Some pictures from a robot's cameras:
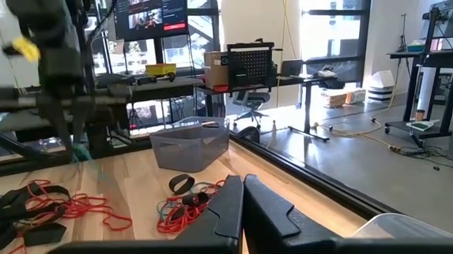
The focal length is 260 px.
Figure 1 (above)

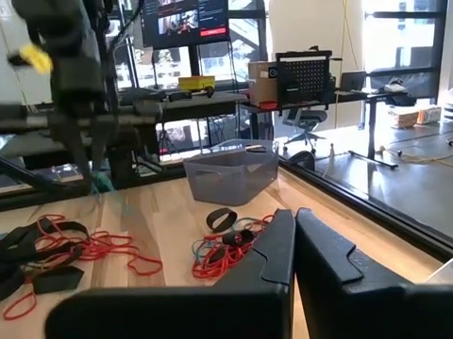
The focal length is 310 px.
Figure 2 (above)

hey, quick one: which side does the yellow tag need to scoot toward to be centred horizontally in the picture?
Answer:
right
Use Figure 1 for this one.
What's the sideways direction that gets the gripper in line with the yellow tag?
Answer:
left
